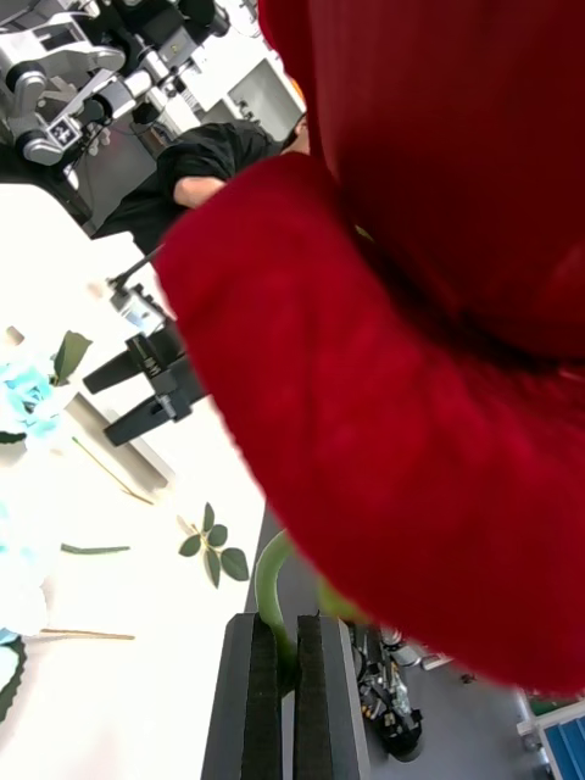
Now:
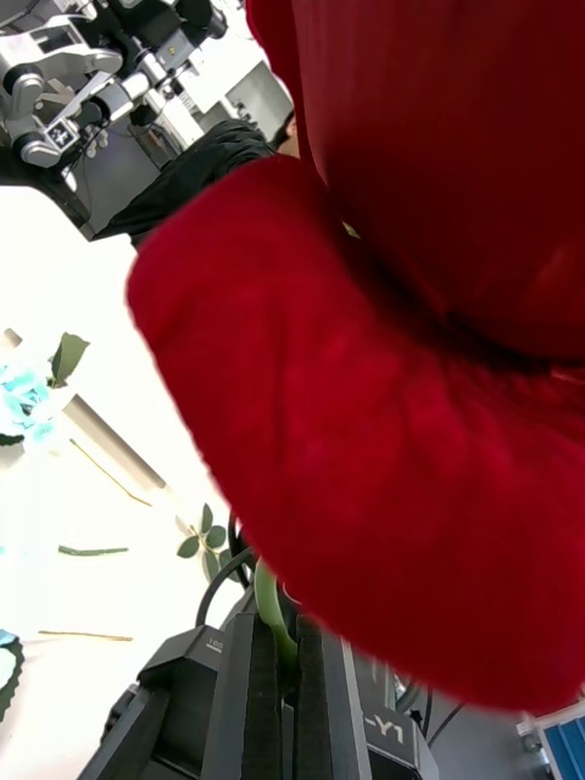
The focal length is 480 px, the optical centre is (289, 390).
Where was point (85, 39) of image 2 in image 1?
[88, 37]
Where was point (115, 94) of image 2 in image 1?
[117, 92]
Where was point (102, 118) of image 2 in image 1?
[105, 116]
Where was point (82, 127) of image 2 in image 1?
[84, 125]
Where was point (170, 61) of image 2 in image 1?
[172, 59]
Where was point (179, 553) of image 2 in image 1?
[181, 552]
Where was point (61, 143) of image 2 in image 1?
[63, 141]
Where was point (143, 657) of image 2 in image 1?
[144, 655]
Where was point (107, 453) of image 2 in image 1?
[109, 452]
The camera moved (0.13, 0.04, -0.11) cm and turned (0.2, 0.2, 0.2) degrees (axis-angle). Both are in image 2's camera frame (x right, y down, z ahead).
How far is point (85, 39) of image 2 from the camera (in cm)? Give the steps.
Same point in image 1: (88, 37)
Lens distortion: too large to triangulate
Depth ~ 176.0 cm
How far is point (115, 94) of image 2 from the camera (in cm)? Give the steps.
Same point in image 1: (117, 92)
Lens distortion: small
Corrected for the turn = (117, 92) rotated by (-0.2, -0.2, -0.2) degrees = (114, 95)
Shift in x = 114 - 115 = -1 px, too small to triangulate
Depth ~ 171.9 cm
